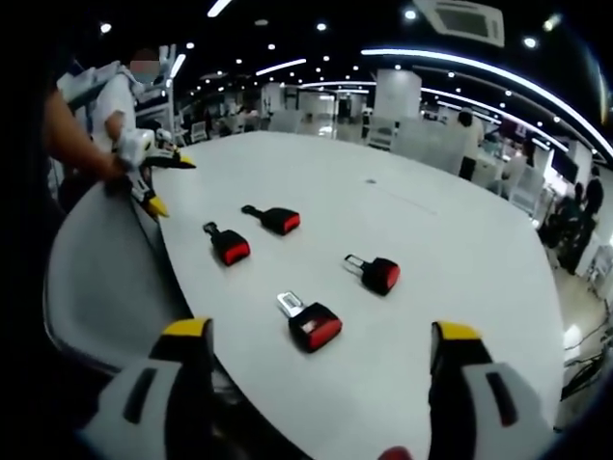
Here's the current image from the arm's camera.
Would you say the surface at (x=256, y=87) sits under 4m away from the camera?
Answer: Nope.
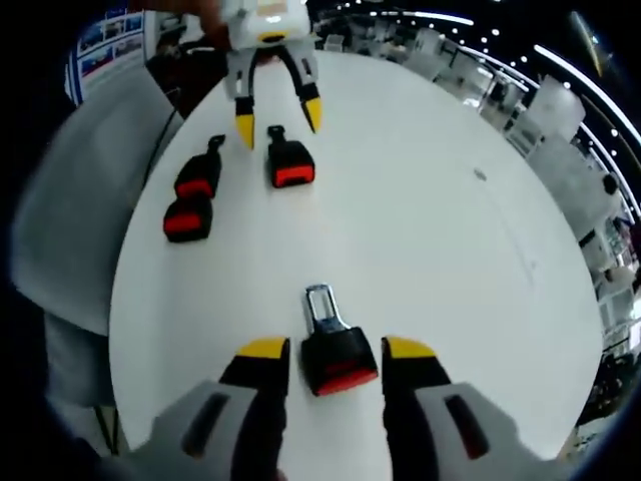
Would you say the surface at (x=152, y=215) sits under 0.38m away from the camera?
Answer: Yep.
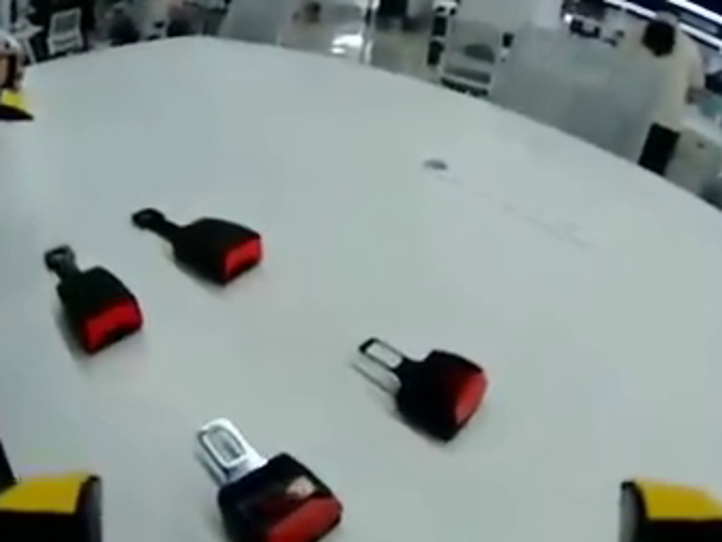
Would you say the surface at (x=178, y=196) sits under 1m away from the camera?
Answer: Yep.
